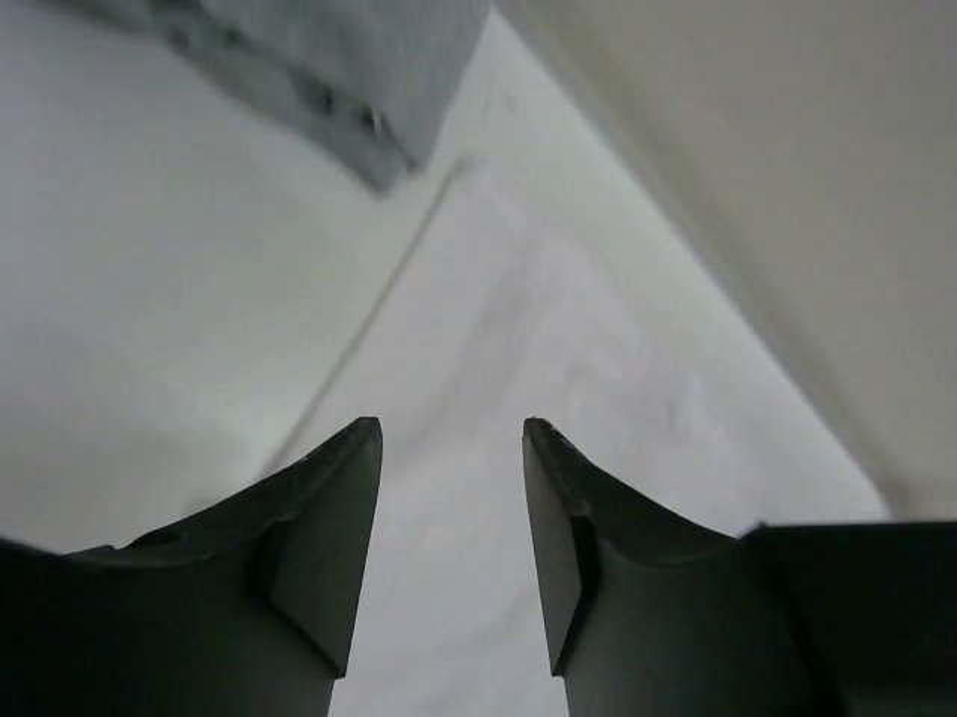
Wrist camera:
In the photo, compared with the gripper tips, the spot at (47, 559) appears lower.
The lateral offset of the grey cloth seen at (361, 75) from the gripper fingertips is 40 millimeters left.
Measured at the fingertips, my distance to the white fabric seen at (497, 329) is 180 millimeters.
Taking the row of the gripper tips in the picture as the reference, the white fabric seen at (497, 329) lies above it.
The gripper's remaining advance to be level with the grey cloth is 170 millimeters.
